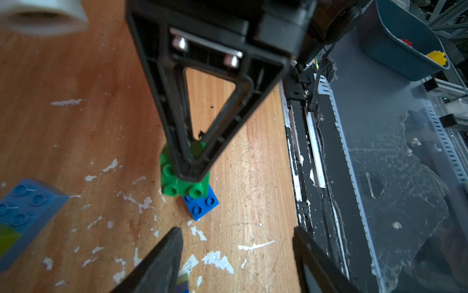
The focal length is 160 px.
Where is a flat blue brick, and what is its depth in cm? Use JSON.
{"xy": [202, 205], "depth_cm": 18.3}
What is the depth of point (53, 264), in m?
0.147
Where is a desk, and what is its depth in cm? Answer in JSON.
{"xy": [76, 127], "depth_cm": 18.6}
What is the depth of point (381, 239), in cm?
26.3
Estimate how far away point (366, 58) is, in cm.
42.7
